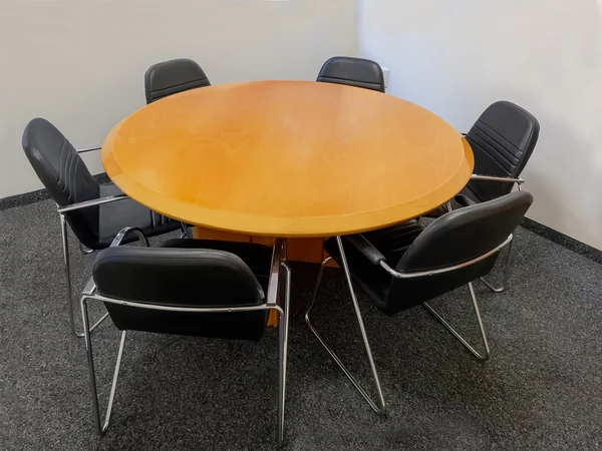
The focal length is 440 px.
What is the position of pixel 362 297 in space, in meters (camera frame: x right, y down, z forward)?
(0.29, 0.34, 2.07)

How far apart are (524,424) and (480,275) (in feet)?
1.83

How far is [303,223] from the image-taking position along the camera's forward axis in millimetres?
1235

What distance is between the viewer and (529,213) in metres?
2.58

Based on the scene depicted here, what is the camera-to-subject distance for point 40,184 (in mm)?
2787

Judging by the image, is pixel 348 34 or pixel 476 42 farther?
pixel 348 34

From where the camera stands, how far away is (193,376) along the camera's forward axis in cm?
169

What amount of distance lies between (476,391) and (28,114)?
8.98ft

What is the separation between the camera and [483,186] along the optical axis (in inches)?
79.2

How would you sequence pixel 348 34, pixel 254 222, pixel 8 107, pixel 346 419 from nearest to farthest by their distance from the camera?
pixel 254 222 → pixel 346 419 → pixel 8 107 → pixel 348 34

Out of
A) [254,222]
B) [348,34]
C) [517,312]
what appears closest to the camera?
[254,222]

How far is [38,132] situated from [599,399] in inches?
89.4

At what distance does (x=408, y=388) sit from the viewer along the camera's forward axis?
5.44 feet

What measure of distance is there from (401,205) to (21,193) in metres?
2.49

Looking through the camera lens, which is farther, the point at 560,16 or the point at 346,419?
the point at 560,16

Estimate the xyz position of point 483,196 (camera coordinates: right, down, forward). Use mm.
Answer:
(831, -131, 2010)

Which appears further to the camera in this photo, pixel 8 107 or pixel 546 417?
pixel 8 107

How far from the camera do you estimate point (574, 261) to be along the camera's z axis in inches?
91.6

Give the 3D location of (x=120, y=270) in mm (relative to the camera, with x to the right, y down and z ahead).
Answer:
(-439, 109, 1073)

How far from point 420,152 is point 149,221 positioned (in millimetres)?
1108

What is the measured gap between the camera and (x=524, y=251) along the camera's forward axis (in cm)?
239

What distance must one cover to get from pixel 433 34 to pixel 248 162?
1.98m

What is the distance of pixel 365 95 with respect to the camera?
2256 millimetres
